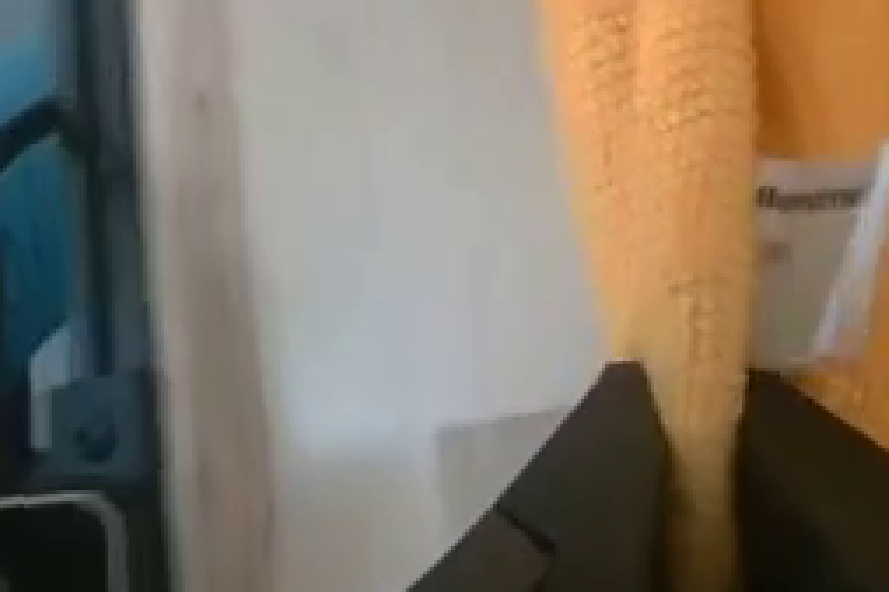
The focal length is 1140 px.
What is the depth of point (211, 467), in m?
0.173
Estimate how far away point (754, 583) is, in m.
0.088
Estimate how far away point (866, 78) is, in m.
0.122
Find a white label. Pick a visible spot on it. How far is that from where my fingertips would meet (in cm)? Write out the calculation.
Where the fingertips would meet: at (673, 403), depth ≈ 10.9 cm
White label: at (827, 243), depth ≈ 10.3 cm
Forward = object depth - fingertip depth = 10.3 - 10.9 = -0.6 cm
Right of the fingertips ≈ 1.4 cm
Down from the fingertips ≈ -1.5 cm
Straight-line distance = √(forward² + right² + down²) = √((-0.6)² + 1.4² + (-1.5)²) = 2.1 cm
